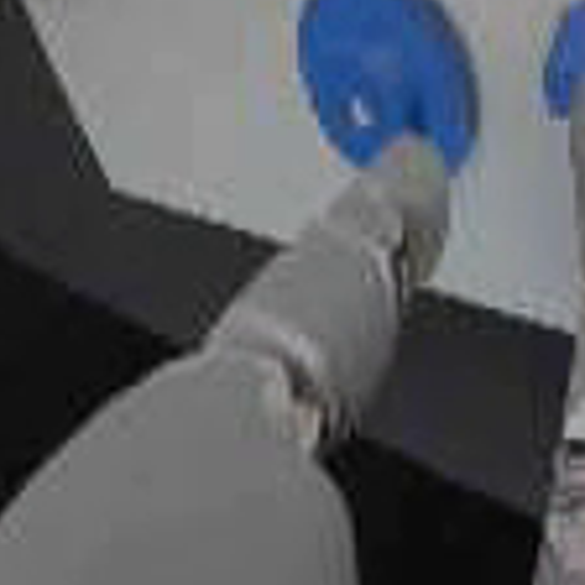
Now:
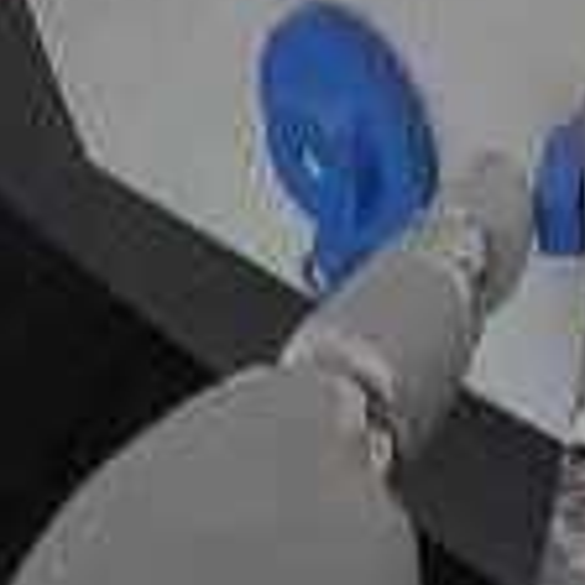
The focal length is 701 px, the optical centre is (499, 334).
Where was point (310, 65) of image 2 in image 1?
[350, 22]
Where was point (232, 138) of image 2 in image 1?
[271, 113]
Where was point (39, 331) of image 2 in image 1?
[61, 385]
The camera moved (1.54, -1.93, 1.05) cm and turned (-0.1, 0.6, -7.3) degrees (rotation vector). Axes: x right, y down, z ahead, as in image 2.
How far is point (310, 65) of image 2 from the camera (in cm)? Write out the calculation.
In image 1: (350, 22)
Lens distortion: too large to triangulate
Estimated depth ≈ 17.3 cm
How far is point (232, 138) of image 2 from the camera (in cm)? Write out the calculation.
In image 1: (271, 113)
Lens distortion: too large to triangulate
Estimated depth ≈ 24.4 cm
